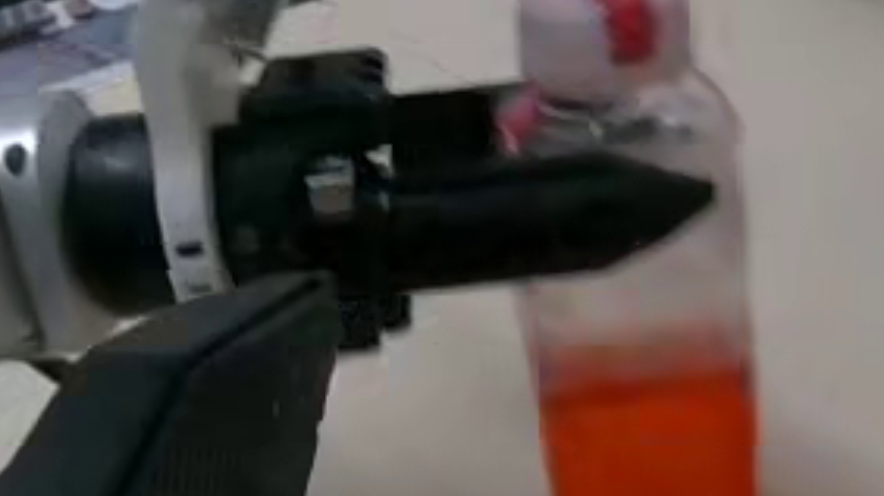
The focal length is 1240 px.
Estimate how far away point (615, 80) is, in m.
0.259
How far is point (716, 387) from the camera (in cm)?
29.1
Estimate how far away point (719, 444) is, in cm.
30.0
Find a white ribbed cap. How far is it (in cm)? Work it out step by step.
Position in the image: (600, 29)
Edges: (521, 36), (688, 36)
Span in pixels = 688 − 521 = 167 px
Physical span ≈ 3.5 cm
Depth = focal length × physical span ÷ span in pixels = 1240 × 3.5 ÷ 167 = 26.0 cm
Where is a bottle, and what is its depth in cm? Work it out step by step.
Position in the image: (644, 343)
Edges: (526, 294), (744, 271)
Span in pixels = √((744 − 526)² + (294 − 271)²) = 219 px
Physical span ≈ 4.9 cm
Depth = focal length × physical span ÷ span in pixels = 1240 × 4.9 ÷ 219 = 27.7 cm
